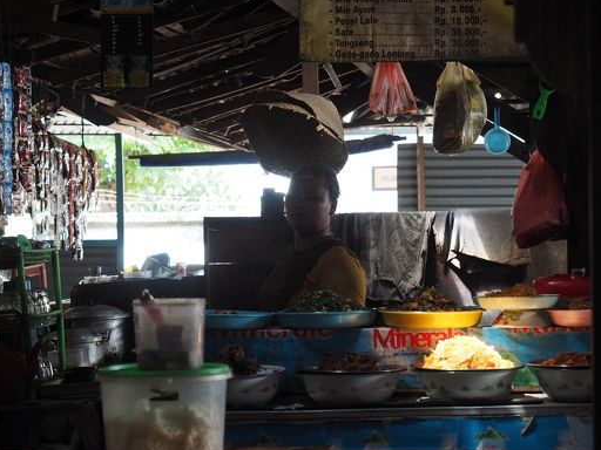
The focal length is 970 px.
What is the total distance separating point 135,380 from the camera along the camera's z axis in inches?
111

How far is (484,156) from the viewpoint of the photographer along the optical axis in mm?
13953

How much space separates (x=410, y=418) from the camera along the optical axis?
4.85m

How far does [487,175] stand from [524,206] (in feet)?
21.0

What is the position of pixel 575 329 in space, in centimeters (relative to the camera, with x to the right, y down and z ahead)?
(154, 59, 541)

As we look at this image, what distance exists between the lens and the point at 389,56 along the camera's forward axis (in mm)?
5734

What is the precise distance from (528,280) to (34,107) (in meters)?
5.40

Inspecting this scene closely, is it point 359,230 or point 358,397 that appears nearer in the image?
point 358,397

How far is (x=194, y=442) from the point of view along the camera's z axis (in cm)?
284

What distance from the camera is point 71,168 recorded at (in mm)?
10671

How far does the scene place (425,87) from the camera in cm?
949

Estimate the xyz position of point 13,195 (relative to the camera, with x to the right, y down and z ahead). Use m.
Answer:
(-2.55, -0.27, 8.72)

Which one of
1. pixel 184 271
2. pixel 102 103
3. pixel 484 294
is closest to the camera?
pixel 484 294

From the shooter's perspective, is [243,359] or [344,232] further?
[344,232]

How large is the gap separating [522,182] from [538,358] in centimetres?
256

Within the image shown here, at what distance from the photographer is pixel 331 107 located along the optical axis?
25.4 ft

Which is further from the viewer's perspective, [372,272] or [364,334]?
[372,272]

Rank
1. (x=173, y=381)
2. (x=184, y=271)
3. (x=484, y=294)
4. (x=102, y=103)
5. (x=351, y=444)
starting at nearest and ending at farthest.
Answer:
(x=173, y=381) → (x=351, y=444) → (x=484, y=294) → (x=102, y=103) → (x=184, y=271)

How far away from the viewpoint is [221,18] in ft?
30.2

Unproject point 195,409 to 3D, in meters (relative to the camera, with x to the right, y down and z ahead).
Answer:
(-0.31, 0.54, 2.84)

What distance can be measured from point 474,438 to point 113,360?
3120mm

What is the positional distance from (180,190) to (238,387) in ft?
83.7

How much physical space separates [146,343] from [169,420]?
25 cm
